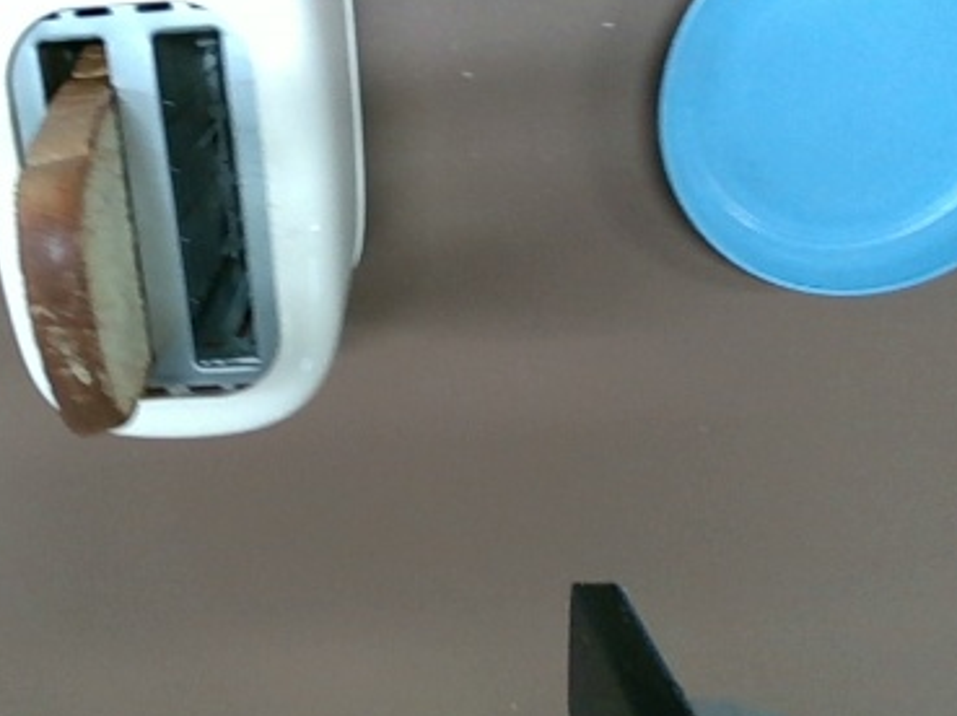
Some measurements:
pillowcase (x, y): Not visible
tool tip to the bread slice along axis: 13.9 cm
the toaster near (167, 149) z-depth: 36.7 cm
